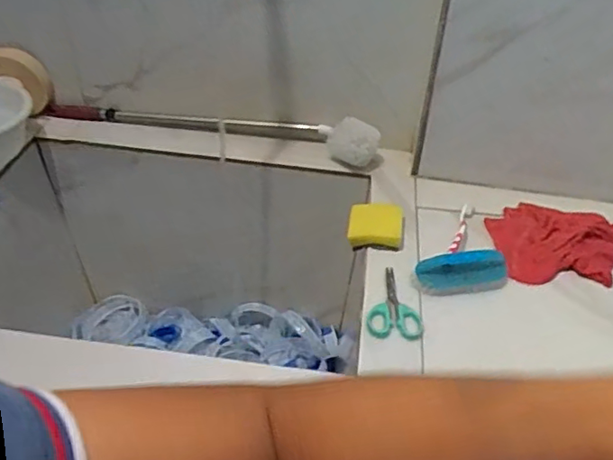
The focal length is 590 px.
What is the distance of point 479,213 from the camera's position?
34.90 inches

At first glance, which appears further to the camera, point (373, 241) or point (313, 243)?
point (313, 243)

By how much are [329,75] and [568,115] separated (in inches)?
15.00

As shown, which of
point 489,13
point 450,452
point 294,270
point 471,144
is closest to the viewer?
point 450,452

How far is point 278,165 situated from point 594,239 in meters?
0.487

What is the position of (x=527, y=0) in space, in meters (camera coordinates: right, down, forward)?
(0.280, -0.291, 0.744)

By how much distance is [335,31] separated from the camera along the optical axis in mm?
999

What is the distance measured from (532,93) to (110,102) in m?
0.688

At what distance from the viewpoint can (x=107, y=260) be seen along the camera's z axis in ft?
3.764

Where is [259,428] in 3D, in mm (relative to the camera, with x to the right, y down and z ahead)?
(-23, 95, 282)

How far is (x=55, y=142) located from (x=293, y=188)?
41.6cm

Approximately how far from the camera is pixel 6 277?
3.880ft

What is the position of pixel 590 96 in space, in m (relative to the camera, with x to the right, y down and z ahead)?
(0.405, -0.189, 0.837)

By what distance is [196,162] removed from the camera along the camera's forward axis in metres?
0.986

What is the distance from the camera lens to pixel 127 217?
1.097 metres

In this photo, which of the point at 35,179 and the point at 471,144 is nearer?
the point at 471,144

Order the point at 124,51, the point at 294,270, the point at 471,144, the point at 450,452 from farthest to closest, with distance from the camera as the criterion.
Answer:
1. the point at 294,270
2. the point at 124,51
3. the point at 471,144
4. the point at 450,452

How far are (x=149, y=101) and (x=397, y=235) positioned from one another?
0.507 m

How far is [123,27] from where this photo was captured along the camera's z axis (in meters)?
0.984

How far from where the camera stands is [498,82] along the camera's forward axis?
83.8 cm

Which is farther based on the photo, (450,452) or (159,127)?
(159,127)

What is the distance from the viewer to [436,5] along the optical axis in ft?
2.966

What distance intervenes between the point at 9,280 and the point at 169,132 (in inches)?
19.12
